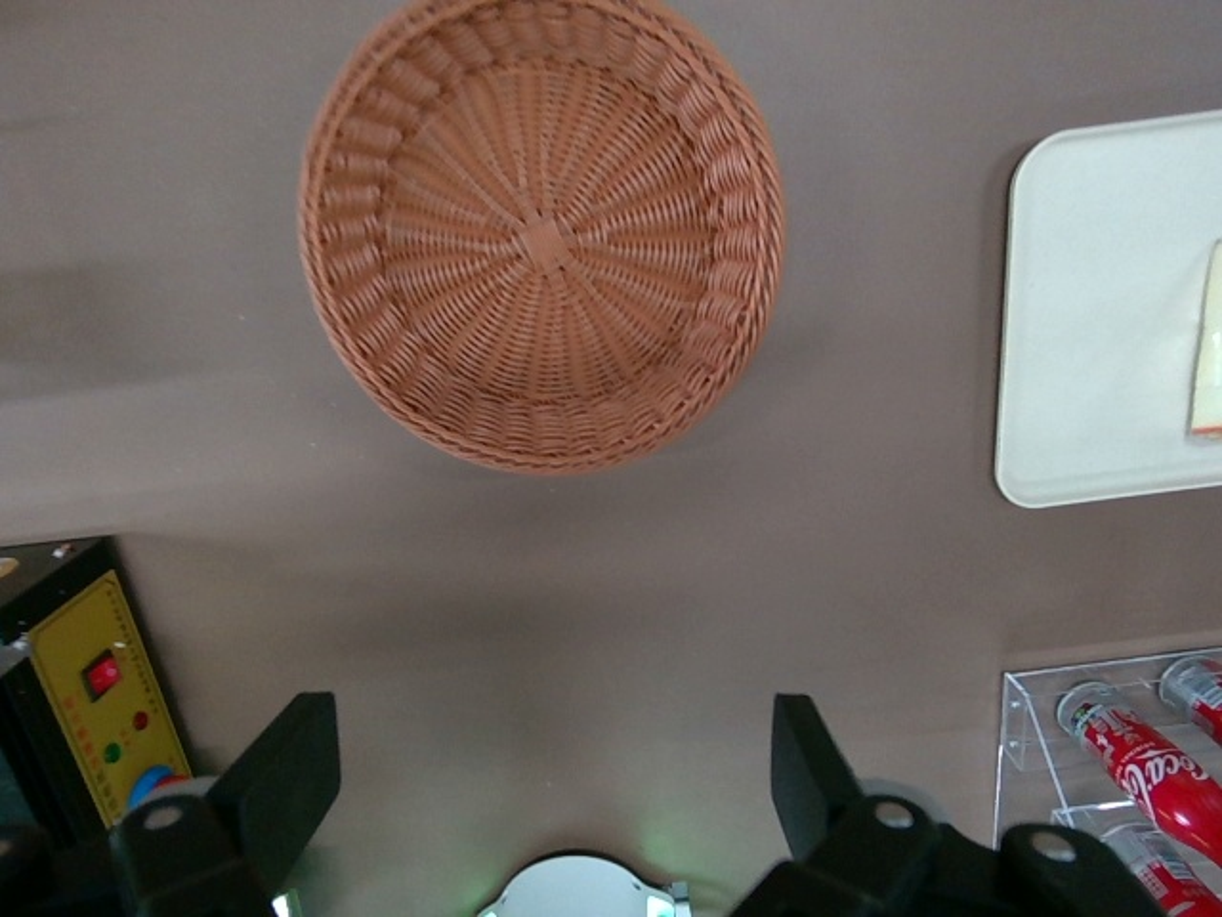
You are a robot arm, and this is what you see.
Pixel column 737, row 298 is 4.3 cm above the work surface.
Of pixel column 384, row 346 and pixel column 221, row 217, pixel column 384, row 346 is higher.
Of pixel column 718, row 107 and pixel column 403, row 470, pixel column 718, row 107 is higher.
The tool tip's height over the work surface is 38.6 cm.
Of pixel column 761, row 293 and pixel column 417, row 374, pixel column 761, row 293 is higher.
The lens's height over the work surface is 52.2 cm.
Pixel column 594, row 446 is 4.6 cm above the work surface.
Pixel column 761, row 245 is 5.6 cm above the work surface.
